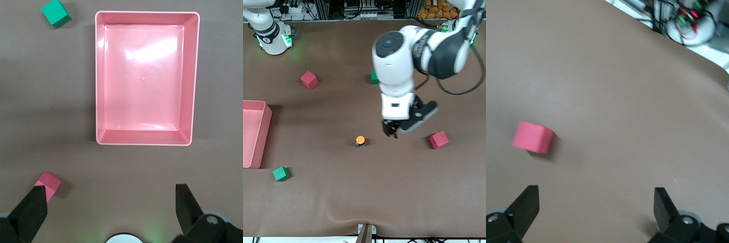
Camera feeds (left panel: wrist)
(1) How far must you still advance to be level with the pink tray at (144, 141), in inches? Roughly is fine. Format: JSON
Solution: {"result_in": 16}
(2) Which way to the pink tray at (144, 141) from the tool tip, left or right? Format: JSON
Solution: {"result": "right"}
